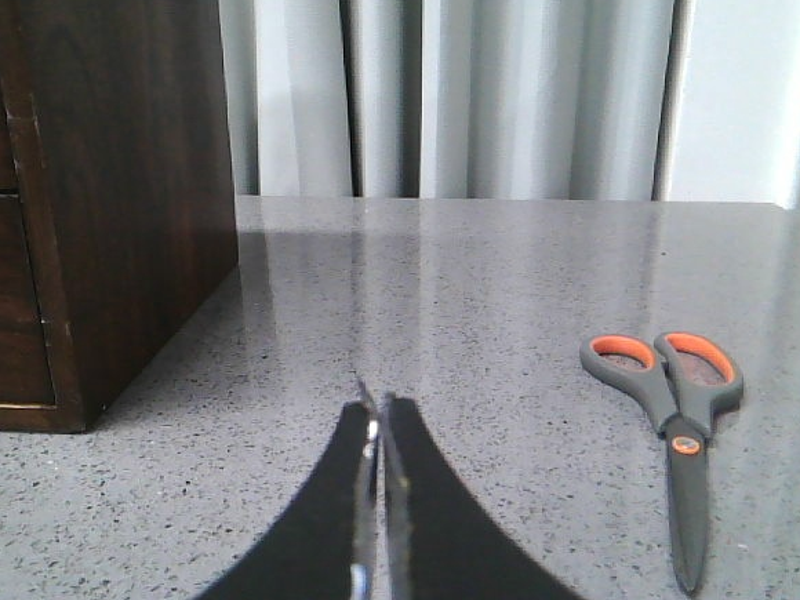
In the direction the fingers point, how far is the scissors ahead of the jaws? ~6.4 inches
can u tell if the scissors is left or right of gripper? Right
